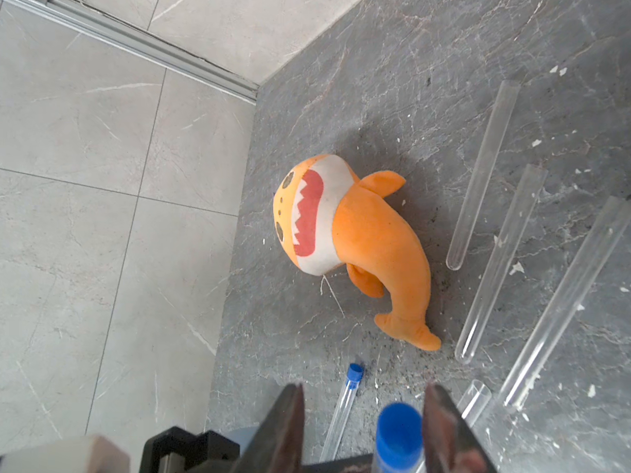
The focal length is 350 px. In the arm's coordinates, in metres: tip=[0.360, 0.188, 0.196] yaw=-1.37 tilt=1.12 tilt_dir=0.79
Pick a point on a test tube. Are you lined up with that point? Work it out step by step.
Test tube: pixel (509, 88)
Where the gripper would land if it went straight down: (598, 373)
Offset right in the image ≈ -0.019 m
Offset up in the image ≈ 0.199 m
Image right, in the arm's axes = (cos(yaw), sin(yaw)) = (cos(-1.37), sin(-1.37)) = (0.199, -0.980)
Image up, in the arm's axes = (-sin(yaw), cos(yaw)) = (0.980, 0.199)
Move = offset right · image right + offset up · image up = -0.019 · (0.199, -0.980) + 0.199 · (0.980, 0.199) = (0.191, 0.058) m
Target = tip + move = (0.360, 0.188) + (0.191, 0.058) = (0.551, 0.246) m
Length of the move = √(0.191² + 0.058²) = 0.200 m
Lined up (within 0.02 m)? 0.200 ≥ 0.02, so no
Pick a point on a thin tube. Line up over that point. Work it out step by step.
Thin tube: pixel (616, 215)
Where the gripper would land if it went straight down: (598, 373)
Offset right in the image ≈ 0.031 m
Offset up in the image ≈ 0.082 m
Image right, in the arm's axes = (cos(yaw), sin(yaw)) = (cos(-1.37), sin(-1.37)) = (0.199, -0.980)
Image up, in the arm's axes = (-sin(yaw), cos(yaw)) = (0.980, 0.199)
Move = offset right · image right + offset up · image up = 0.031 · (0.199, -0.980) + 0.082 · (0.980, 0.199) = (0.087, -0.014) m
Target = tip + move = (0.360, 0.188) + (0.087, -0.014) = (0.447, 0.174) m
Length of the move = √(0.087² + (-0.014)²) = 0.088 m
Lined up before moving (within 0.02 m)? 0.088 ≥ 0.02, so no
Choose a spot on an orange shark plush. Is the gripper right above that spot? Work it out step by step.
Orange shark plush: pixel (338, 225)
Where the gripper would land if it went straight down: (598, 373)
Offset right in the image ≈ -0.165 m
Offset up in the image ≈ 0.110 m
Image right, in the arm's axes = (cos(yaw), sin(yaw)) = (cos(-1.37), sin(-1.37)) = (0.199, -0.980)
Image up, in the arm's axes = (-sin(yaw), cos(yaw)) = (0.980, 0.199)
Move = offset right · image right + offset up · image up = -0.165 · (0.199, -0.980) + 0.110 · (0.980, 0.199) = (0.075, 0.184) m
Target = tip + move = (0.360, 0.188) + (0.075, 0.184) = (0.435, 0.372) m
Length of the move = √(0.075² + 0.184²) = 0.199 m
Lined up (within 0.02 m)? 0.199 ≥ 0.02, so no
